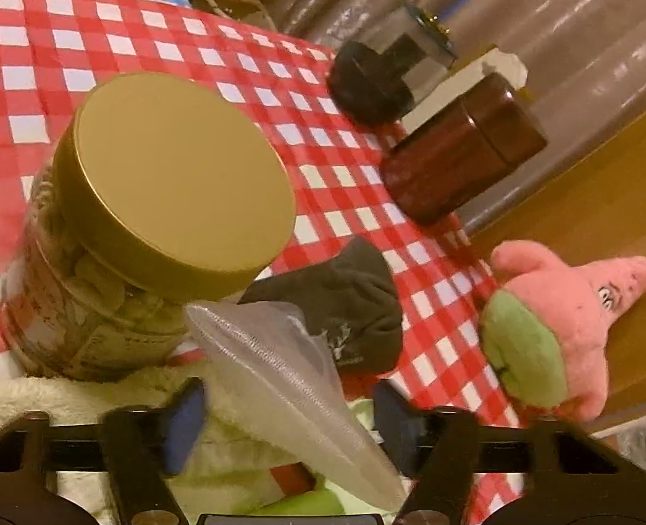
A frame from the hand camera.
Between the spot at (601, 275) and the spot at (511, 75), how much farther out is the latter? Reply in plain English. Roughly 55.0 cm.
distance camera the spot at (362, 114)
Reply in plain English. Maybe 59.0 cm.
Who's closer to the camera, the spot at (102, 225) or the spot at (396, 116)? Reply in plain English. The spot at (102, 225) is closest.
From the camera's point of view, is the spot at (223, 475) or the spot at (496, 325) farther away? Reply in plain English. The spot at (496, 325) is deeper.
